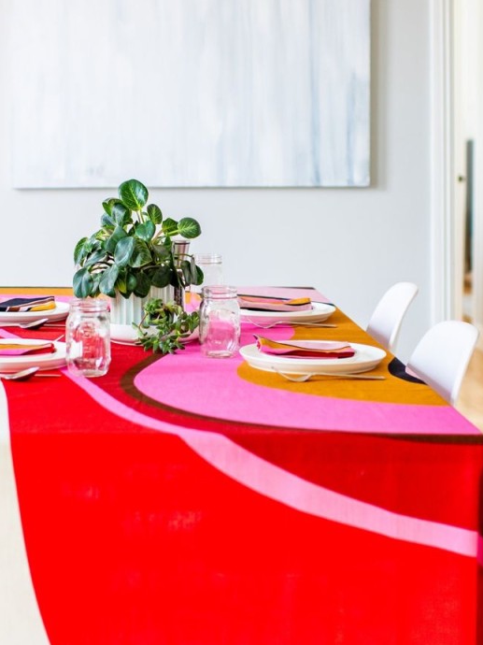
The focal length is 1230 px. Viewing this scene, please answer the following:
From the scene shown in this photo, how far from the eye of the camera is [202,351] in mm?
2450

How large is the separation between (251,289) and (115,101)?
1279mm

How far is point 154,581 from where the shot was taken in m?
1.71

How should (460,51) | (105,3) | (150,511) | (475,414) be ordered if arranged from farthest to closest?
(460,51), (475,414), (105,3), (150,511)

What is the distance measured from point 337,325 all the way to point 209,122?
5.90 feet

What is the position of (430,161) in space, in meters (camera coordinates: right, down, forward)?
(0.69, -0.59, 4.58)

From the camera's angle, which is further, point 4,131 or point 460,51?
point 460,51

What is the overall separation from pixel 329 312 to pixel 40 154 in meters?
1.85

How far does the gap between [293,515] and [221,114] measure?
296 centimetres

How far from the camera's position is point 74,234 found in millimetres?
4547

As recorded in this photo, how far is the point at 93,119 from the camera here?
4.47 m

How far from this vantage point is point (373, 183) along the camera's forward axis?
4585 millimetres

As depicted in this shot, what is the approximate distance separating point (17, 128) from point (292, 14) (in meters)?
1.07

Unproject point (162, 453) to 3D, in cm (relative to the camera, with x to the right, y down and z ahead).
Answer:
(-11, 18, 171)

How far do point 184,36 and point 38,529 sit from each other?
120 inches

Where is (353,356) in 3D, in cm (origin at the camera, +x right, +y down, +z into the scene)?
(21, 6, 231)

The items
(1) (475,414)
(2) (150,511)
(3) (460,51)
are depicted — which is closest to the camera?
(2) (150,511)

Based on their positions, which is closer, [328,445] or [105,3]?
[328,445]

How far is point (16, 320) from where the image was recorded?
9.14 feet

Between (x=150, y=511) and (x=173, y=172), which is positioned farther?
(x=173, y=172)

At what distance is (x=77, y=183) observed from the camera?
177 inches

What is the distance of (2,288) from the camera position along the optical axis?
3.59m

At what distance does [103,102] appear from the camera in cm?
446
